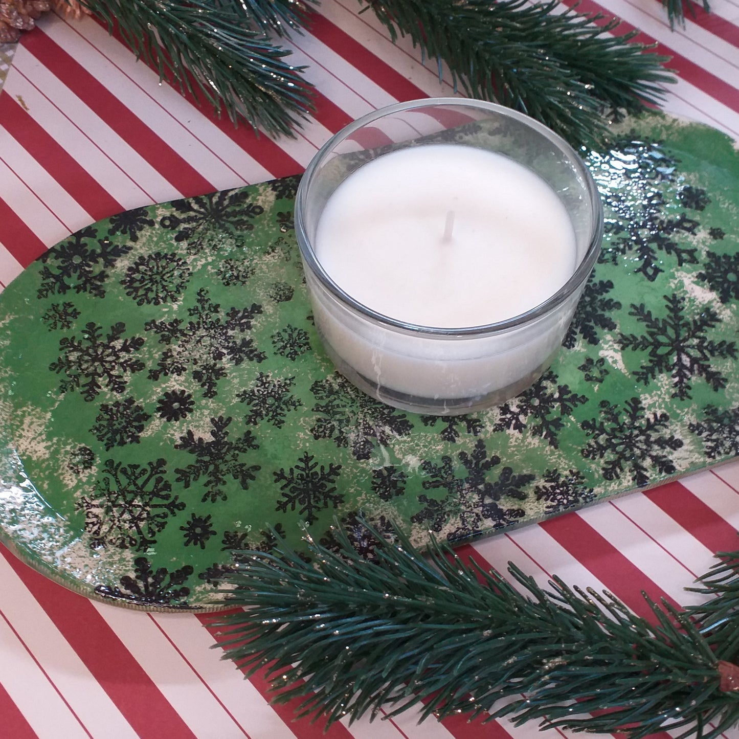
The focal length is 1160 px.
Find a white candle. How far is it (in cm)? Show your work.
Location: (446, 251)
Edge pixels: (393, 404), (497, 107)
Apparent span = √((497 − 393)² + (404 − 107)²) = 315 px
Real span ≈ 8.1 cm
Distance from the camera = focal length × real span ÷ apparent span = 1160 × 8.1 ÷ 315 = 29.8 cm
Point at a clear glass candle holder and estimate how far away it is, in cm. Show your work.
Location: (443, 348)
Edge pixels: (426, 412), (468, 99)
Apparent span = √((468 − 426)² + (412 − 99)²) = 316 px
Real span ≈ 8.1 cm
Distance from the camera = focal length × real span ÷ apparent span = 1160 × 8.1 ÷ 316 = 29.7 cm
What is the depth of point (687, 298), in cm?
32.7
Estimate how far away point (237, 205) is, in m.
0.340
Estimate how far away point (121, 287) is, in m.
0.328
